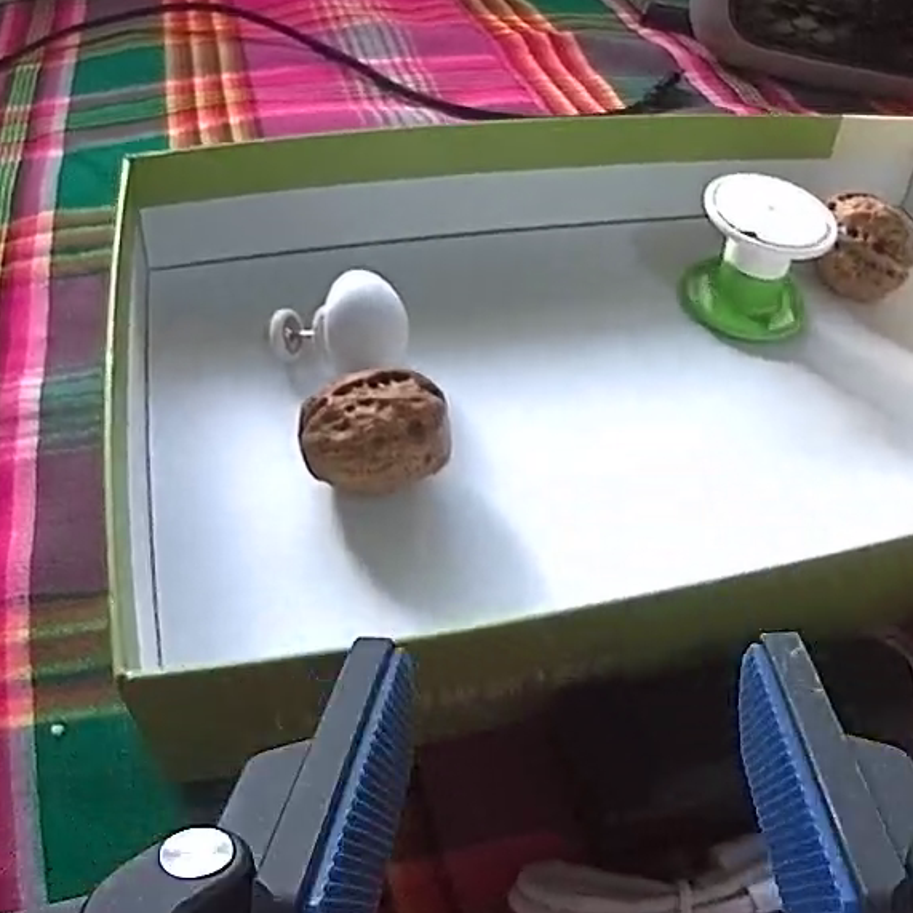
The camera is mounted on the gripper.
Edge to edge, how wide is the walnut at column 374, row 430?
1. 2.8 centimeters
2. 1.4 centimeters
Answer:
1.
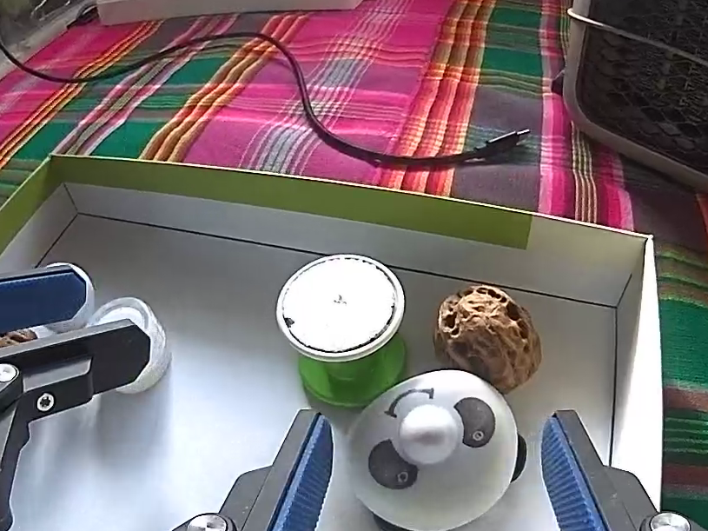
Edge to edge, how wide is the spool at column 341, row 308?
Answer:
3.0 centimeters
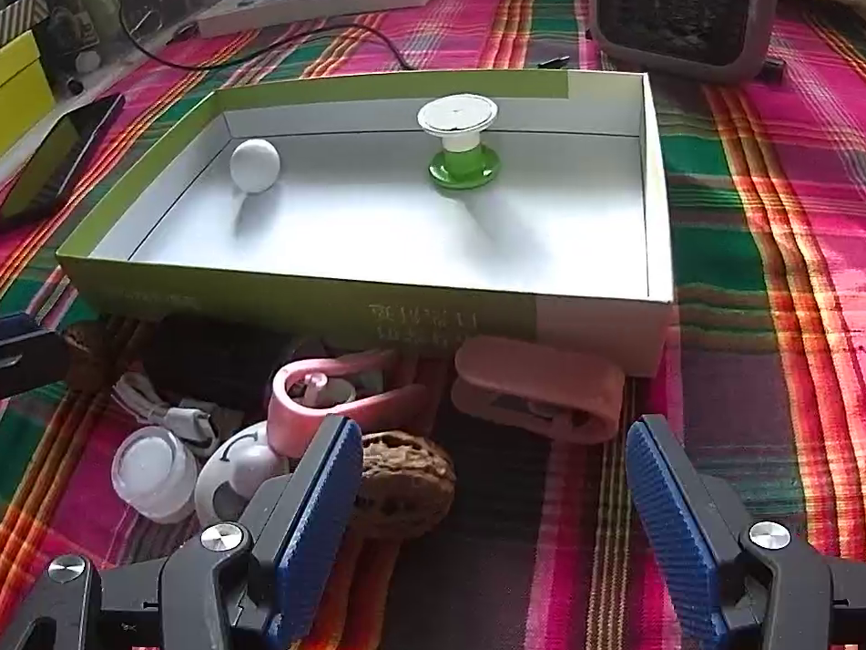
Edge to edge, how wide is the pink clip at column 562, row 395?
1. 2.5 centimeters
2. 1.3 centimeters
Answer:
1.
